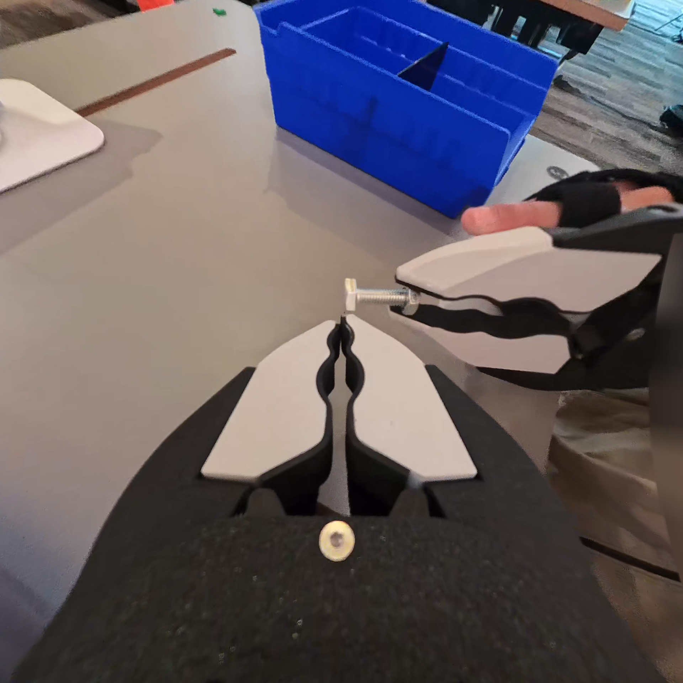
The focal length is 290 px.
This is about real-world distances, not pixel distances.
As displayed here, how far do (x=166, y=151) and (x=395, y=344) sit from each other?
1.232ft

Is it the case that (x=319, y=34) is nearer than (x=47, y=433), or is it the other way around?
(x=47, y=433)

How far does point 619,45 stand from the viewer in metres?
3.099

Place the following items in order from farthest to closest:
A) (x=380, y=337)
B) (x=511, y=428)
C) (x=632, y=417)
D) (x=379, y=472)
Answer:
(x=632, y=417) > (x=511, y=428) > (x=380, y=337) > (x=379, y=472)

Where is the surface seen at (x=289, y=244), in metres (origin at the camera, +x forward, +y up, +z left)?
(0.288, 0.097, 0.052)

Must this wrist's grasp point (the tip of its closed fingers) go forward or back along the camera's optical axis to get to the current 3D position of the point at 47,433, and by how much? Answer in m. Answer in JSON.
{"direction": "forward", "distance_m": 0.043}

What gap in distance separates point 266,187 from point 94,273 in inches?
7.35

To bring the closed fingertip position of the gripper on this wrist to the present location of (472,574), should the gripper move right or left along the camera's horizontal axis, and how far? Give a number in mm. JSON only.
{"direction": "right", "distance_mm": 22}

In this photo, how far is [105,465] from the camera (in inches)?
7.21

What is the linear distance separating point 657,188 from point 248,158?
35.8cm

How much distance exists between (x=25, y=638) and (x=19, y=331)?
18.9 centimetres

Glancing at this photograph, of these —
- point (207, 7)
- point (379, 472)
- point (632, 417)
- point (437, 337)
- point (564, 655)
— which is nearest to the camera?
point (564, 655)

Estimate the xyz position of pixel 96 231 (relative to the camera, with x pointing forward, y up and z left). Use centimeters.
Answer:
(26.2, 10.1, 22.4)

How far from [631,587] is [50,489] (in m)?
0.386

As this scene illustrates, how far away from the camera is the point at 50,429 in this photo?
0.188 metres

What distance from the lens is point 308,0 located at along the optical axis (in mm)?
323

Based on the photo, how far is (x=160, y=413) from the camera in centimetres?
20.1

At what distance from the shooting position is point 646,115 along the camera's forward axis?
2.395 metres

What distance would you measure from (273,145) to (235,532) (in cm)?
41.7

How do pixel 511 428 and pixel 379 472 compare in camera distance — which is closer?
pixel 379 472

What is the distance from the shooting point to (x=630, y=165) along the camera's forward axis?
1.972m

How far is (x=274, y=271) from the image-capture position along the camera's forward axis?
0.270 meters

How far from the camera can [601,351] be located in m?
0.136

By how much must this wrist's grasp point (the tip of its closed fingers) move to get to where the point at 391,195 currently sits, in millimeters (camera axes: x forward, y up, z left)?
(201, 166, -62)

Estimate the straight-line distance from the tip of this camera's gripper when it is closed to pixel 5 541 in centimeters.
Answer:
22.3

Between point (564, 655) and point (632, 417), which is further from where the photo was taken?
point (632, 417)

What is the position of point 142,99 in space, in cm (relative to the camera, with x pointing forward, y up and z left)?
(35.9, 30.3, 24.9)
